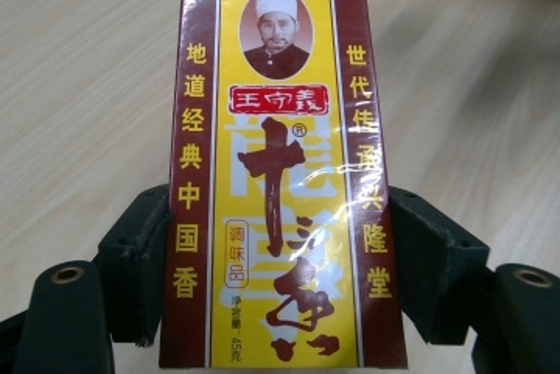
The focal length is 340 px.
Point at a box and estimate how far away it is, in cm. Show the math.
Pixel: (283, 299)
Edge pixels: (171, 183), (386, 183)
Apparent size = 386 - 171 = 215 px
Physical size ≈ 5.1 cm
Distance = focal length · physical size / apparent size = 340 · 5.1 / 215 = 8.1 cm
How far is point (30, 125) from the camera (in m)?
0.217
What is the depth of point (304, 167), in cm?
8.1
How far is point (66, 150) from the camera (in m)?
0.205
